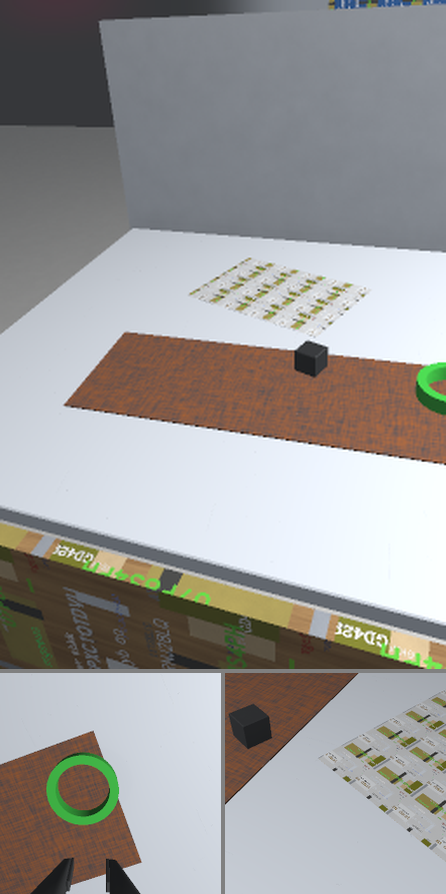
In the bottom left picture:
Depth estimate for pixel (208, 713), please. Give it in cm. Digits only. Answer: 40.7
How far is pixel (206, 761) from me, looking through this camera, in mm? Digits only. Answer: 426
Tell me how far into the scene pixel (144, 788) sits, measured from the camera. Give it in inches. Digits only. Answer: 17.1
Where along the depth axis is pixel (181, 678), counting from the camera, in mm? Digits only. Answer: 392
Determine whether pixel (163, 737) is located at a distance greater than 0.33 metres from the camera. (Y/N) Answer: Y
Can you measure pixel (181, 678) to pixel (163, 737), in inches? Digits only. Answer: 3.3
